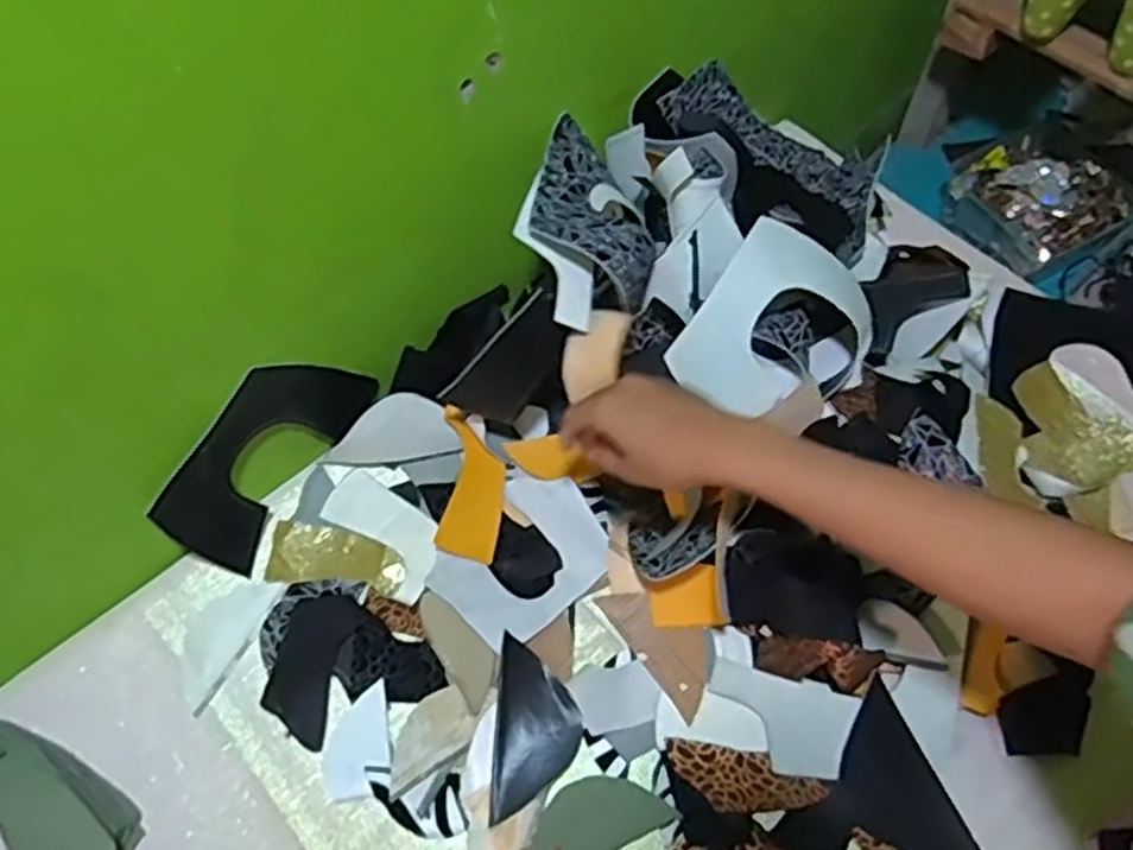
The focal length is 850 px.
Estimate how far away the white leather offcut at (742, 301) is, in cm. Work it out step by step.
Edge pixels: (832, 255), (725, 410)
Actual size ~ 14.3 cm
Size in pixels = sqrt((832 - 725)**2 + (410 - 255)**2) = 188 px
Distance from the camera = focal length * actual size / size in pixels = 850 * 14.3 / 188 = 64.7 cm
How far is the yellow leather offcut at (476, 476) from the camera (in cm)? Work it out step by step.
Edge pixels: (464, 414), (454, 556)
Actual size ~ 11.7 cm
Size in pixels = sqrt((464 - 454)**2 + (556 - 414)**2) = 142 px
Distance from the camera = focal length * actual size / size in pixels = 850 * 11.7 / 142 = 70.0 cm
